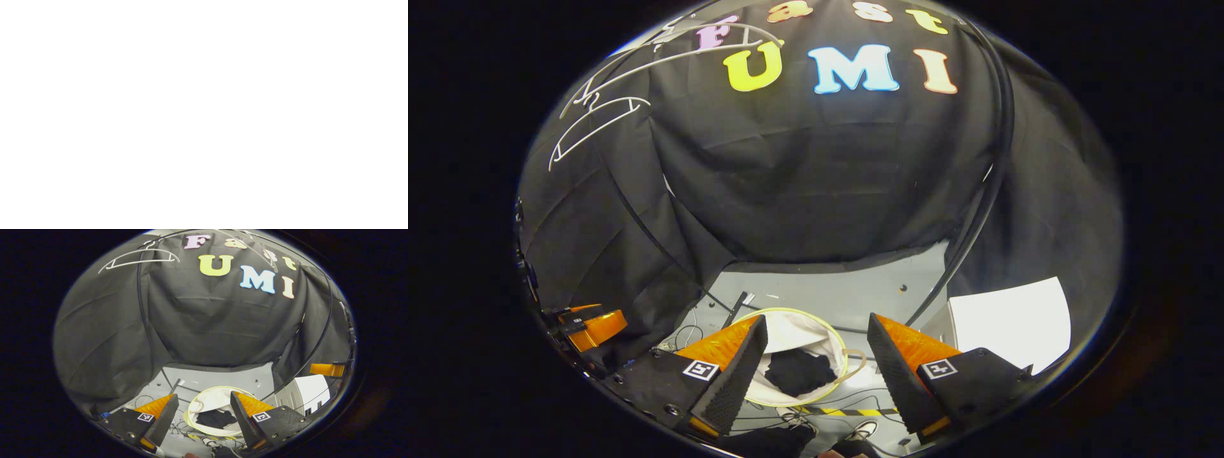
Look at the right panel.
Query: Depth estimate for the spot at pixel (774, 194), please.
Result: About 91.6 cm.
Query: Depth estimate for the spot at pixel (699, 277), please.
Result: About 122.3 cm.
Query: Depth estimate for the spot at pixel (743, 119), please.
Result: About 67.0 cm.
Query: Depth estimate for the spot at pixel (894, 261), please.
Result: About 131.7 cm.
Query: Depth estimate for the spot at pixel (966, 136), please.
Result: About 61.0 cm.
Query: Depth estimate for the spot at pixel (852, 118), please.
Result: About 66.7 cm.
